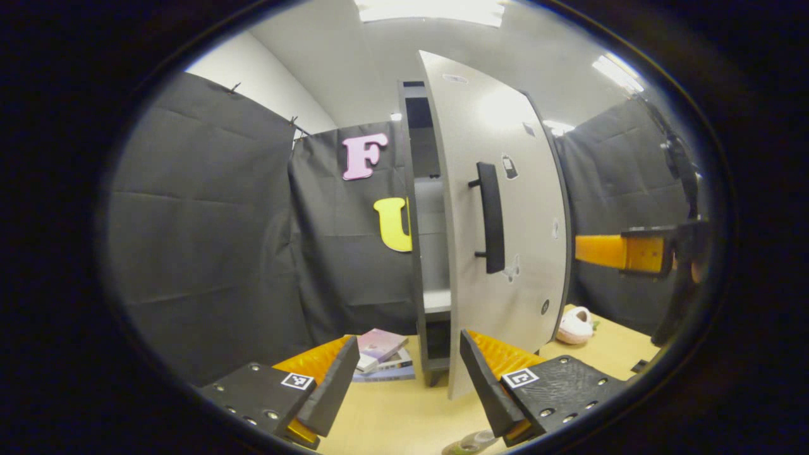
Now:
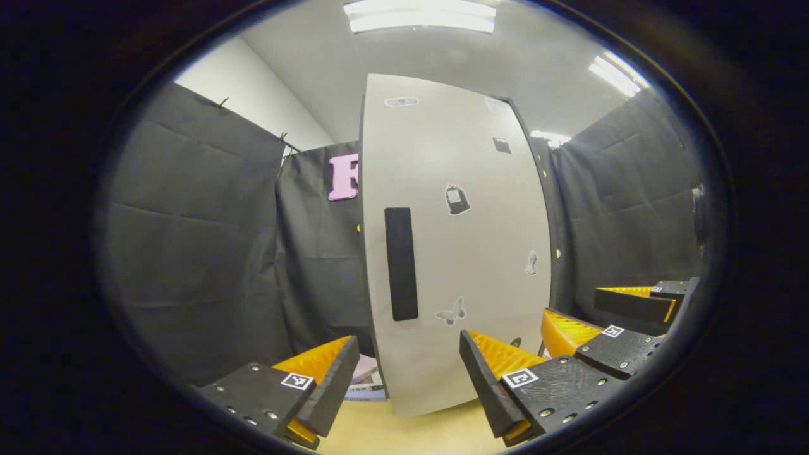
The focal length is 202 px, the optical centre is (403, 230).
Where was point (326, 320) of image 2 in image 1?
[344, 300]
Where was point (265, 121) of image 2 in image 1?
[275, 106]
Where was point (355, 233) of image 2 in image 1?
[371, 211]
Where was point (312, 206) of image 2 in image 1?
[327, 186]
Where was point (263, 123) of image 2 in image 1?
[273, 108]
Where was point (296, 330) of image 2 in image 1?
[313, 313]
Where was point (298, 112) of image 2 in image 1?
[303, 97]
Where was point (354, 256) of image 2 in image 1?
[372, 234]
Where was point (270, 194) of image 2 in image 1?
[284, 176]
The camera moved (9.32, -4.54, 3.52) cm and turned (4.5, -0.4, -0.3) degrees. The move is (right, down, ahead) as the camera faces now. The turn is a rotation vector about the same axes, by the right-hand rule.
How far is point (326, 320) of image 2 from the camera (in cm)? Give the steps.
In image 1: (344, 300)
Lens distortion: too large to triangulate
Depth ≈ 86.4 cm
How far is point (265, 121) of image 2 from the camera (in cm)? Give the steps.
In image 1: (275, 106)
Lens distortion: too large to triangulate
Depth ≈ 121.8 cm
